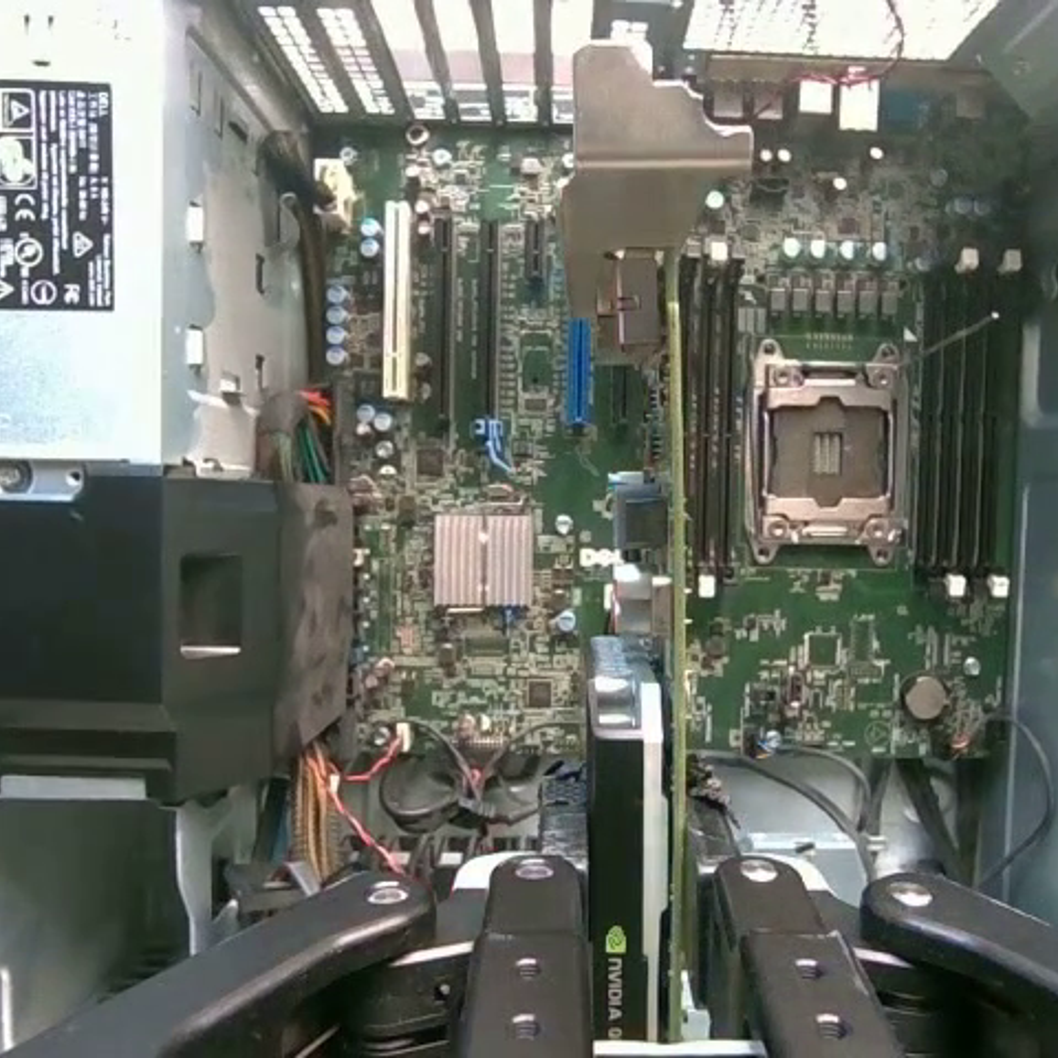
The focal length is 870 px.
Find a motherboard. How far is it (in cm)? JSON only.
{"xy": [847, 292], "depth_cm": 39.6}
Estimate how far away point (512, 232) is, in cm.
39.1
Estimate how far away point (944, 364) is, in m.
0.399
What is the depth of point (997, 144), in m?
0.395
